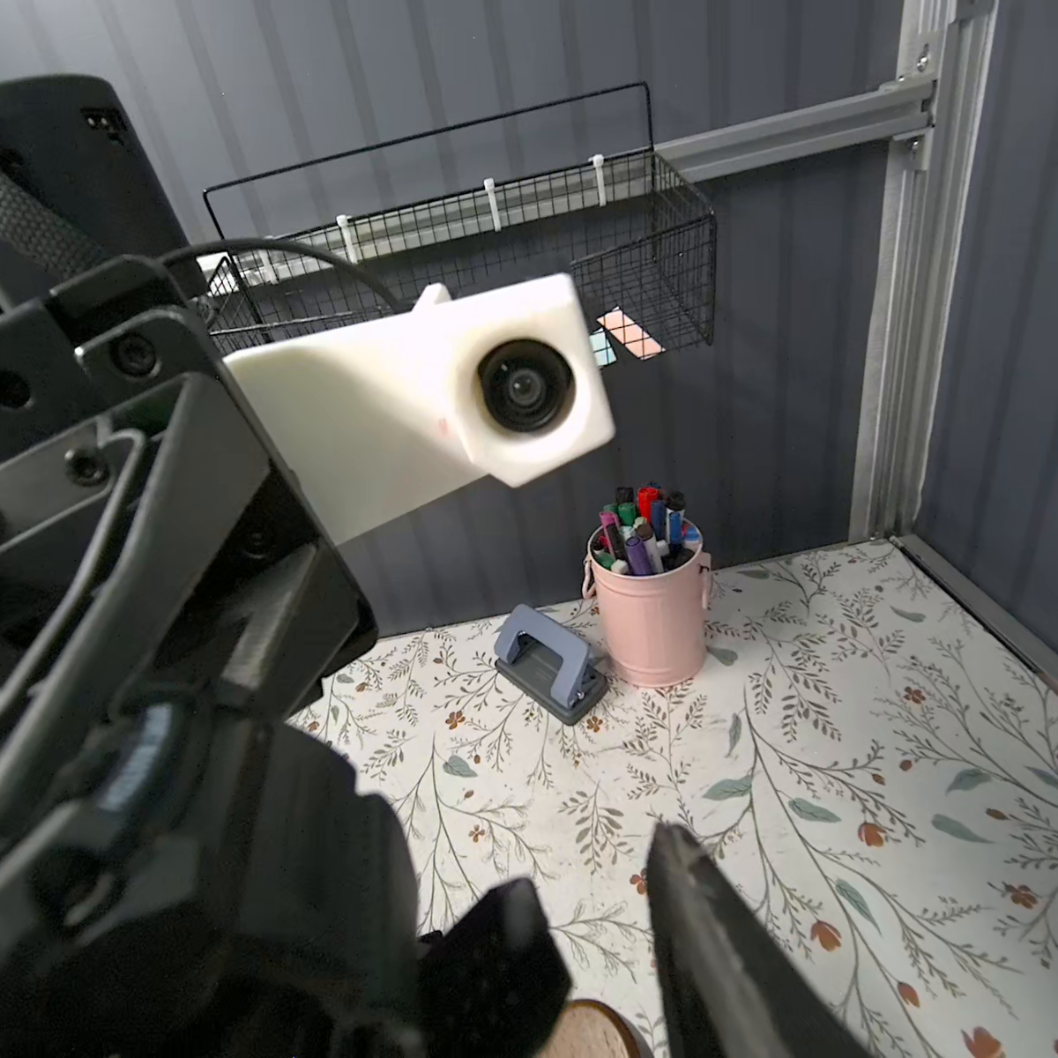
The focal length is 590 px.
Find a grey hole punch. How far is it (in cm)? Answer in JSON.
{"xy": [544, 655], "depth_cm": 56.3}
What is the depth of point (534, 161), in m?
0.51
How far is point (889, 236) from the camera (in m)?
0.54
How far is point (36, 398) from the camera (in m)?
0.10
